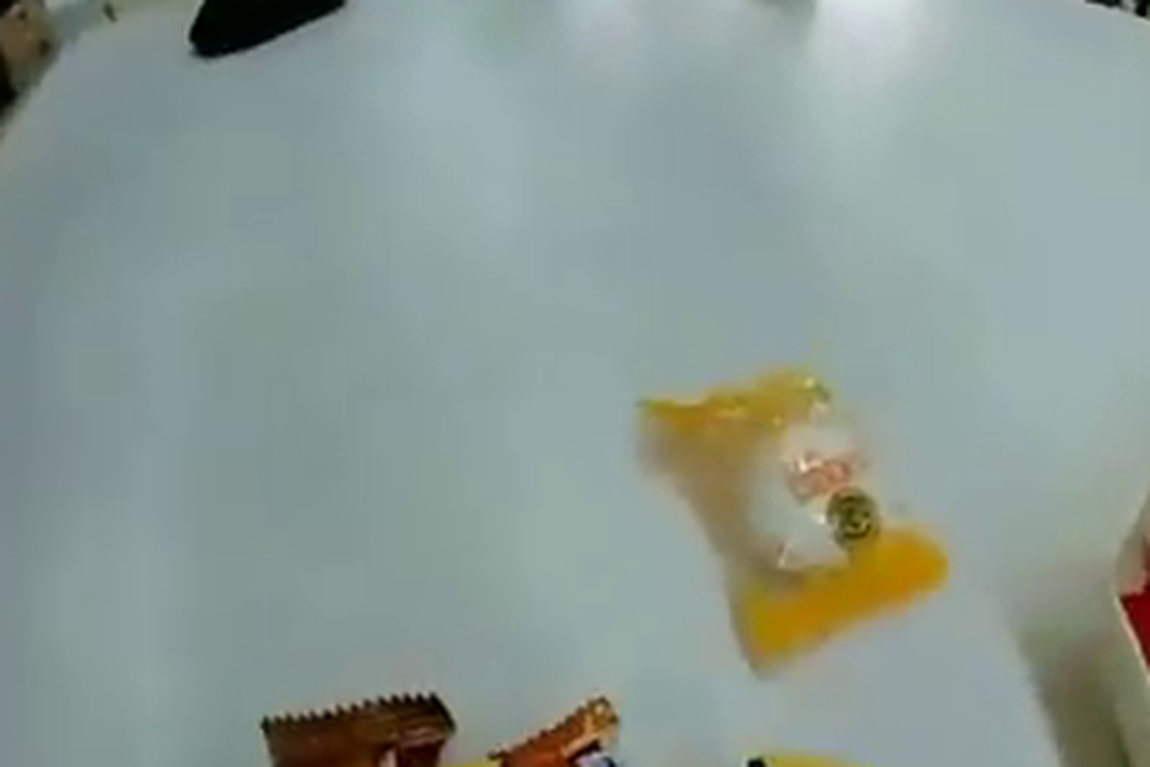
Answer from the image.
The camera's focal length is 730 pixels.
If objects were handed over in order from the top of the image to the bottom, which of the yellow packet @ (768, 460) or the brown snack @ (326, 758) would be handed over first?
the yellow packet
In standard image coordinates, where y grows downward, which of the yellow packet @ (768, 460) or the brown snack has the larger y value?
the brown snack
If the yellow packet @ (768, 460) and the brown snack are sorted by x with reverse=False, which ends up last, the yellow packet @ (768, 460) or the brown snack?
the yellow packet
Which direction, right or left, must x grow across the image so that the brown snack gets a larger x than the yellow packet @ (768, 460)?
left
